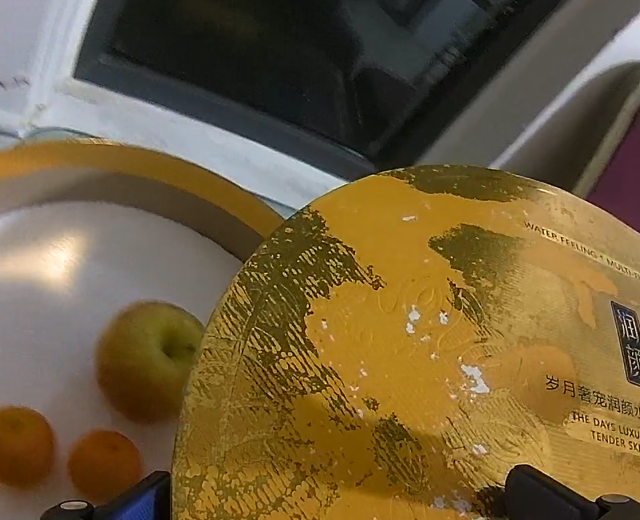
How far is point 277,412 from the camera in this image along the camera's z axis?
123 millimetres

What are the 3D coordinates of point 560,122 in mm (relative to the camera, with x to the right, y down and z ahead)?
(269, -169, 511)

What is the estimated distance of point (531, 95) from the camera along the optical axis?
0.537 meters

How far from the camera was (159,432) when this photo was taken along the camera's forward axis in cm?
29.4

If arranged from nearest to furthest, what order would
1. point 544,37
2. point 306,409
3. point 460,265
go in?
point 306,409 < point 460,265 < point 544,37

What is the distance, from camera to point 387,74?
2.037 feet

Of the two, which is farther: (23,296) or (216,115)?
(216,115)

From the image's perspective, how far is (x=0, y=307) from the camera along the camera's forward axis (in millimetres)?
305

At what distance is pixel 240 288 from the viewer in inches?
5.54

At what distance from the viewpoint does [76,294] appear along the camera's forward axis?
0.348 m

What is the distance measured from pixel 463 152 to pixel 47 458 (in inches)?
23.11

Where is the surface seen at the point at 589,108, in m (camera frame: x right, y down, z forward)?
(0.297, -0.185, 0.490)

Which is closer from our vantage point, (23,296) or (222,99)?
(23,296)

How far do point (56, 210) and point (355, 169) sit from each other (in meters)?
0.431

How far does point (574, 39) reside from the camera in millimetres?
483

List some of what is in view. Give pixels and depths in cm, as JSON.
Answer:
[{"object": "green-yellow apple", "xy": [141, 366], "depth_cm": 27.3}, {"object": "round gold box", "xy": [7, 171], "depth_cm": 33.1}, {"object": "round gold lid", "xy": [477, 352], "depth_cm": 15.5}]

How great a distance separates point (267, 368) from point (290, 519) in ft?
0.132

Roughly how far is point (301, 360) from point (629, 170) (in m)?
0.525
